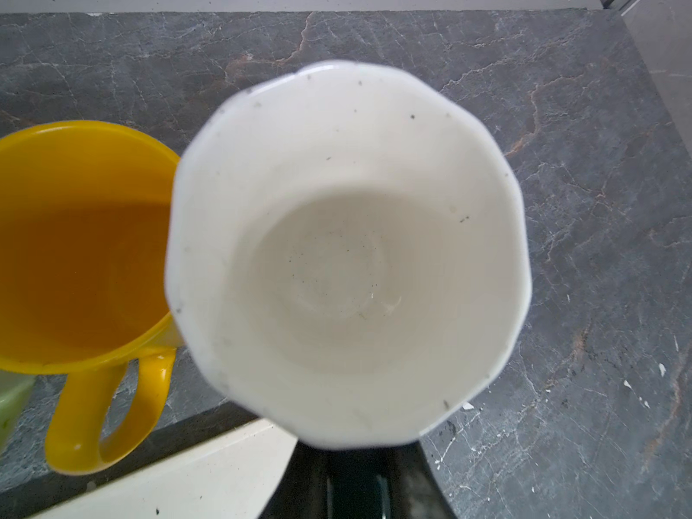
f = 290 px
### Which is the far one, the point at (469, 396) or the point at (581, 325)?
point at (581, 325)

### Which one is more distant from the lens: the point at (72, 177) or the point at (86, 103)?
point at (86, 103)

### If you measured straight from the point at (537, 421) to the point at (213, 177) with a ruler, what would you get (cm)?
27.9

### Say the depth of the point at (213, 177). Report lengths in cm.
6.6

### At what distance from the camera does the point at (344, 68) appear (cm)?
6.6

